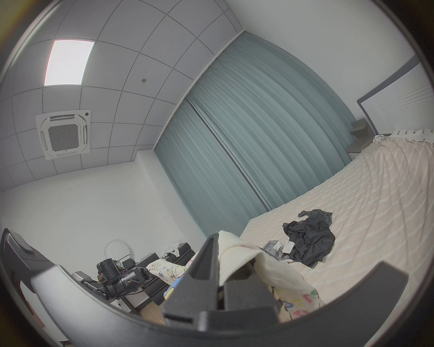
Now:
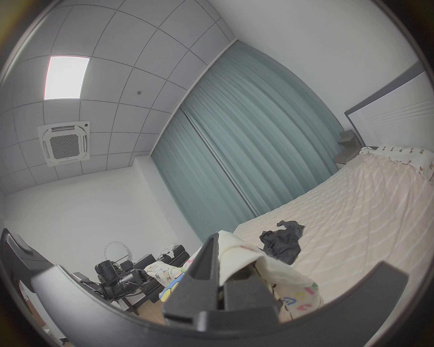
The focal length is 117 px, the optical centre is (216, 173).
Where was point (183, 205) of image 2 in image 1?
[189, 201]
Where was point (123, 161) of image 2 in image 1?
[125, 155]
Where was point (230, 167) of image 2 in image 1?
[241, 158]
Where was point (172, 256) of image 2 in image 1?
[177, 255]
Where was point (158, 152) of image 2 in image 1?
[162, 146]
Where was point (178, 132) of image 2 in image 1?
[184, 124]
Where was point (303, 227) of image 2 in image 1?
[331, 214]
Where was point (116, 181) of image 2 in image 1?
[118, 176]
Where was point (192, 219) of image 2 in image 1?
[198, 216]
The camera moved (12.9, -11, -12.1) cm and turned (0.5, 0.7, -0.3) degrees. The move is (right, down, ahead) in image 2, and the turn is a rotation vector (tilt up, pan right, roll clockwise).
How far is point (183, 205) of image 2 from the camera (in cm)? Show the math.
In image 1: (189, 201)
Lens distortion: small
With the camera's turn undone = (189, 201) rotated by (-0.5, -0.7, 0.3) degrees = (187, 202)
Parallax in x = 187 - 183 = 4 px, too small to triangulate
Depth by eye ~ 260.9 cm
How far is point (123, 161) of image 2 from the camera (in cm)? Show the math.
In image 1: (125, 155)
Lens distortion: too large to triangulate
Depth by eye ~ 244.8 cm
